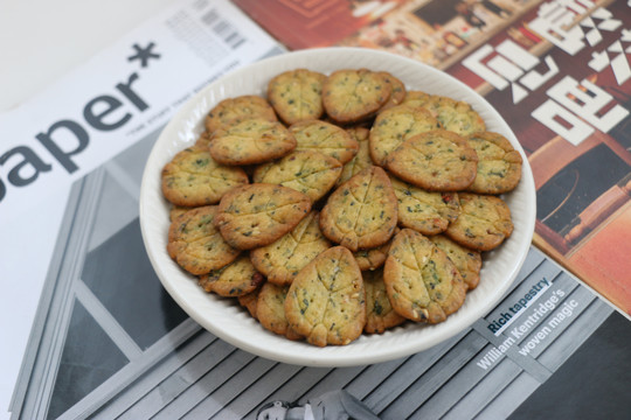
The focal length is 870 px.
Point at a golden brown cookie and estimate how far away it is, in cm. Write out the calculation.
Pixel: (327, 299)
Edge pixels: (319, 345), (337, 246)
Span in the image = sqrt((337 - 319)^2 + (345 - 246)^2) = 101 px
Real span ≈ 5.3 cm
Depth = focal length * real span / span in the image = 870 * 5.3 / 101 = 45.7 cm
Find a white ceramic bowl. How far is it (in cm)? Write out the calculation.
Pixel: (238, 317)
Edge pixels: (140, 198), (529, 237)
Span in the image = sqrt((529 - 140)^2 + (237 - 198)^2) = 391 px
Real span ≈ 21.6 cm
Depth = focal length * real span / span in the image = 870 * 21.6 / 391 = 48.1 cm
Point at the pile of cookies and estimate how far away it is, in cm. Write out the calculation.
Pixel: (341, 202)
Edge pixels: (173, 212), (513, 188)
Span in the image = sqrt((513 - 173)^2 + (212 - 188)^2) = 341 px
Real span ≈ 19.1 cm
Depth = focal length * real span / span in the image = 870 * 19.1 / 341 = 48.7 cm
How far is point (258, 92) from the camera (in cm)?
56.1
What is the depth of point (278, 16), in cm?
66.4
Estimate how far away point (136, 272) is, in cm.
55.4
